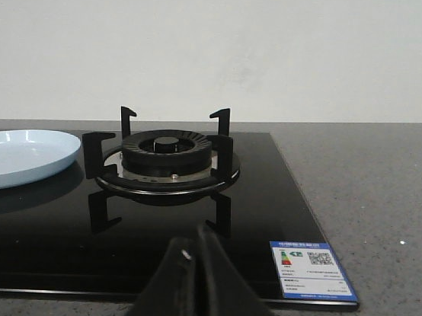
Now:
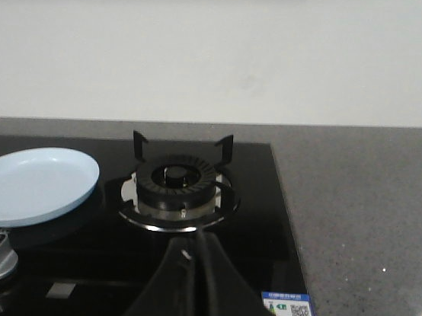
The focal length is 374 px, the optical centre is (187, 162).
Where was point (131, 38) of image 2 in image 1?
[121, 31]
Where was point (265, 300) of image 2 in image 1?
[275, 248]
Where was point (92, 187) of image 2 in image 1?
[70, 157]
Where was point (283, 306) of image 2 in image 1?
[298, 253]
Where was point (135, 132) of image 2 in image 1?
[122, 108]
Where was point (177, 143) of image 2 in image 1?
hidden
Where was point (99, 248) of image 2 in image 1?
[73, 209]
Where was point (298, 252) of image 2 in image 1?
[310, 211]
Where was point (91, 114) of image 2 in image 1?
[77, 115]
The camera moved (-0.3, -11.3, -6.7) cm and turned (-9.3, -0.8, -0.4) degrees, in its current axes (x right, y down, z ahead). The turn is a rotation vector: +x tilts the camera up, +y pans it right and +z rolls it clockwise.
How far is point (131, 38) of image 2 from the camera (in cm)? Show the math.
Same point in image 1: (121, 31)
Lens distortion: small
Corrected for the turn = (121, 31) rotated by (9.3, 0.8, 0.4) degrees = (123, -42)
Shift in y = -42 - 38 = -80 px
Pixels from centre = -42 - 162 = -204 px
Depth = (focal length · move down - pixels from centre · move ahead) / shift = (374 · (-11.3) - (-204) · (-6.7)) / (-80) = (-4226.2 - 1366.8) / (-80) = -5593 / (-80) = 69.9 cm
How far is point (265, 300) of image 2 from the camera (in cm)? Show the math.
Same point in image 1: (275, 248)
Lens distortion: small
Corrected for the turn = (275, 248) rotated by (9.3, 0.8, 0.4) degrees = (278, 187)
Shift in y = 187 - 300 = -113 px
Pixels from centre = 187 - 162 = 25 px
Depth = (focal length · move down - pixels from centre · move ahead) / shift = (374 · (-11.3) - 25 · (-6.7)) / (-113) = (-4226.2 - (-167.5)) / (-113) = -4058.7 / (-113) = 35.9 cm
